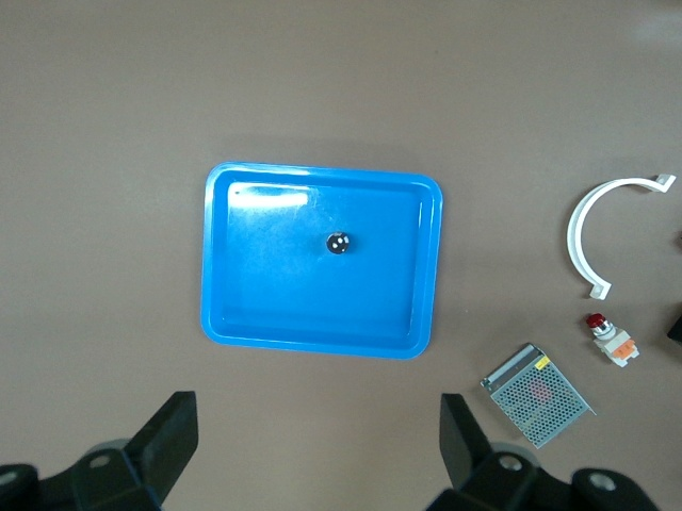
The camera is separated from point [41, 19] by 592 mm.
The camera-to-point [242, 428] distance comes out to 646 mm.
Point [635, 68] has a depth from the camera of 581 mm.
